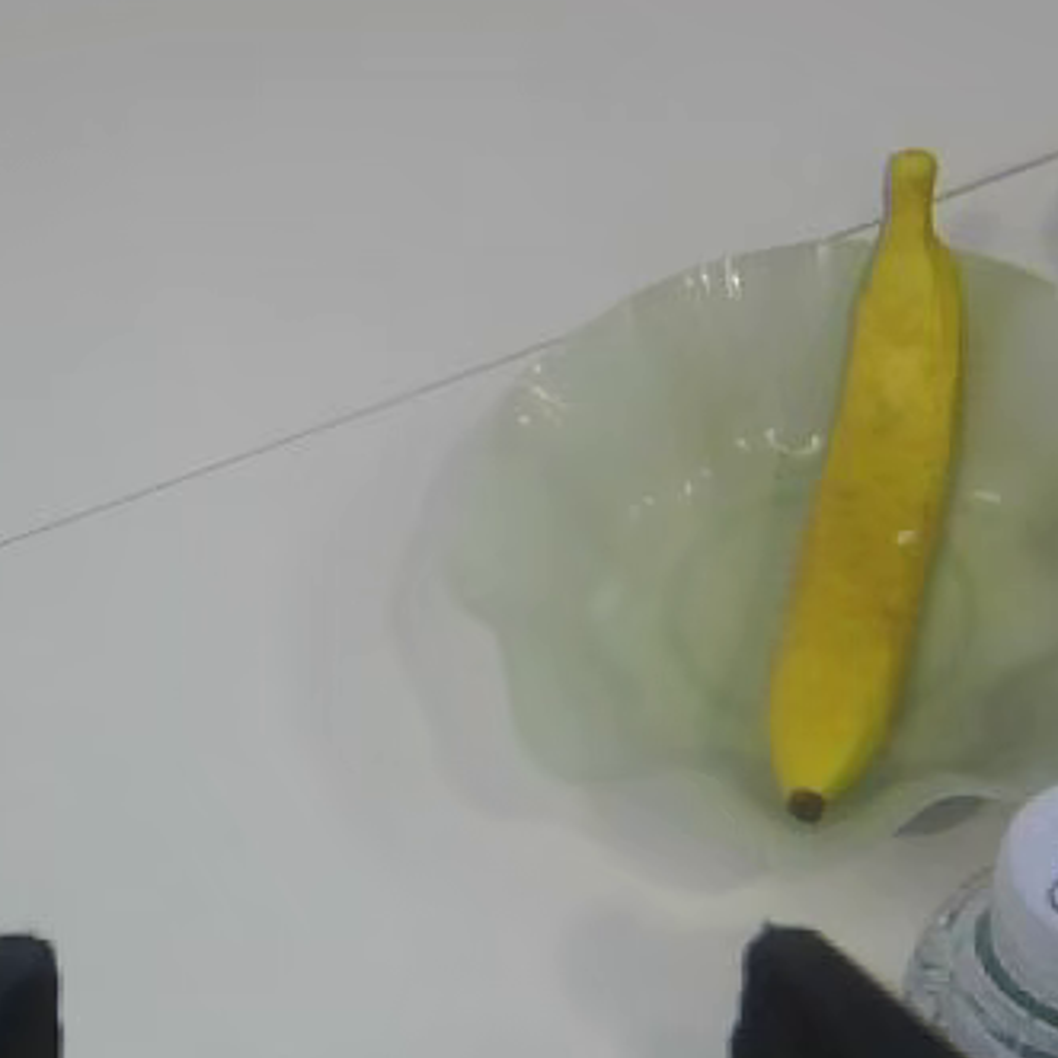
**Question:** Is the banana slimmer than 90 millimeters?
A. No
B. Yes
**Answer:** B.

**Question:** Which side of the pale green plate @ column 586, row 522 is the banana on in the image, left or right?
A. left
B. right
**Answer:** B.

